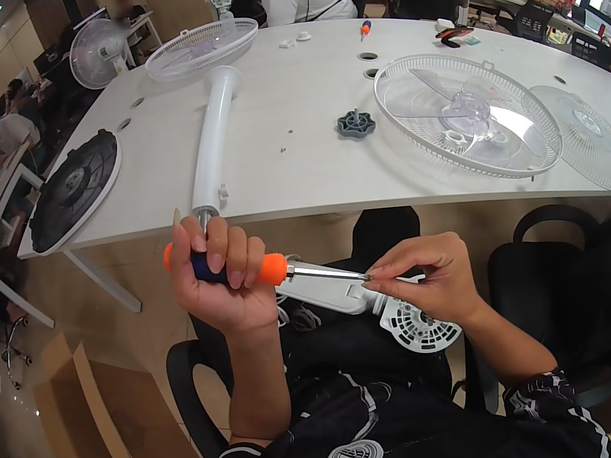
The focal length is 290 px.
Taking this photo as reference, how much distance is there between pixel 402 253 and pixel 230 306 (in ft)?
0.51

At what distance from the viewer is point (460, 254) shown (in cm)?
22.7

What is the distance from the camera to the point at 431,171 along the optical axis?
1.661 ft

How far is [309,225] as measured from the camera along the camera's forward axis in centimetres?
138.2

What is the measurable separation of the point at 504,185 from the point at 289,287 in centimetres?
47.2

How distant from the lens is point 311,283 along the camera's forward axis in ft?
1.71

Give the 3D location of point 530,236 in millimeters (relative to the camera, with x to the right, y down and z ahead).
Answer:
(745, 15, 747)

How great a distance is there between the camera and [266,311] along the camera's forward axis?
0.802ft

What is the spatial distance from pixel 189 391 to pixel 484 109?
83.4 cm

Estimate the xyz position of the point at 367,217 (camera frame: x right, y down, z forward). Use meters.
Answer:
(0.253, -0.047, 1.172)

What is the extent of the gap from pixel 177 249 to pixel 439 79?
2.515ft

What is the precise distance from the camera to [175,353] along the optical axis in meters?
0.46

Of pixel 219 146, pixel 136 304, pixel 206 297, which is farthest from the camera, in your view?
pixel 136 304

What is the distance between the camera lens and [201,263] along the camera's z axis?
0.714ft

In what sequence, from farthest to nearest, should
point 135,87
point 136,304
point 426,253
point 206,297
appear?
point 136,304, point 135,87, point 426,253, point 206,297

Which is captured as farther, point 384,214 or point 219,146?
point 384,214

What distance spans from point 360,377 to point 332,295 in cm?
15.6

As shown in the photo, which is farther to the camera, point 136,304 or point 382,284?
point 136,304

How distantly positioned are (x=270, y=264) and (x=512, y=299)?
825 mm

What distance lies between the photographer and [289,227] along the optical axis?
4.477ft

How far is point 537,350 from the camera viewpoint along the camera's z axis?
25.6 cm

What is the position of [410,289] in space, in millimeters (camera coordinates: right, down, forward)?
(95, 55, 246)

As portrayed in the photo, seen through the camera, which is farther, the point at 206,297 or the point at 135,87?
the point at 135,87
